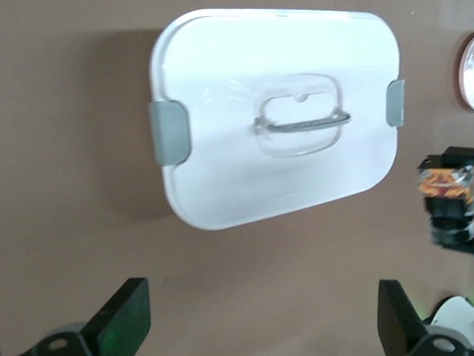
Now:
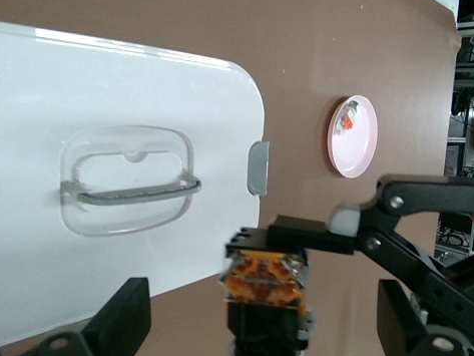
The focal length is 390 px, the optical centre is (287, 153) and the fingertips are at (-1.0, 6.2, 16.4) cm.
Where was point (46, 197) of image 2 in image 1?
[246, 129]
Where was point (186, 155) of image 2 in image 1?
[336, 95]
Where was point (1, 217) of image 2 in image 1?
[222, 143]
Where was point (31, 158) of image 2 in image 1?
[236, 103]
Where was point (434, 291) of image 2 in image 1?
out of view
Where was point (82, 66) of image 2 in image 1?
[262, 33]
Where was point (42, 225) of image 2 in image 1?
[245, 149]
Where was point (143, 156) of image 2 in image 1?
[306, 97]
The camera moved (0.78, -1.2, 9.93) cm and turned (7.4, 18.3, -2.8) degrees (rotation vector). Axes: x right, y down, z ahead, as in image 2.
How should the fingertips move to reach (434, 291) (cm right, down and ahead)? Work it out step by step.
Match in image 1: out of view, so can't triangulate
Estimated depth: about 20.3 cm
Right of the camera = (x - centre x) * depth / focal length = (434 - 287) * 20.3 / 390 = 7.7 cm
Down from the camera = (y - centre y) * depth / focal length = (291 - 153) * 20.3 / 390 = 7.2 cm
Offset = (right, down, depth) - fingertips = (7.7, 7.2, 20.3) - (-1.0, 6.2, 16.4) = (8.7, 1.0, 3.9) cm
Between the fingers? no
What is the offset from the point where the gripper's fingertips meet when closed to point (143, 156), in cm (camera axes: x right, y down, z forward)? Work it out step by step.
Match in image 1: (306, 97)
Lens distortion: small
Without the rotation = (306, 97) rotated by (-7.4, -18.3, 2.8) degrees = (181, 145)
Disparity in x = 181 - 143 = 38 px
Pixels from centre = 181 - 287 = -106 px
Depth = (focal length * move right - pixels from centre * move ahead) / disparity = (390 * 0.78 - (-106) * 9.93) / 38 = (304.2 - (-1052.58)) / 38 = 1356.78 / 38 = 35.7 cm
Right of the camera = (x - centre x) * depth / focal length = (143 - 287) * 35.7 / 390 = -13.2 cm
Down from the camera = (y - centre y) * depth / focal length = (156 - 153) * 35.7 / 390 = 0.3 cm
Offset = (right, down, depth) - fingertips = (-13.2, 0.3, 35.7) - (-1.0, 6.2, 16.4) = (-12.2, -5.9, 19.3) cm
Between the fingers? no
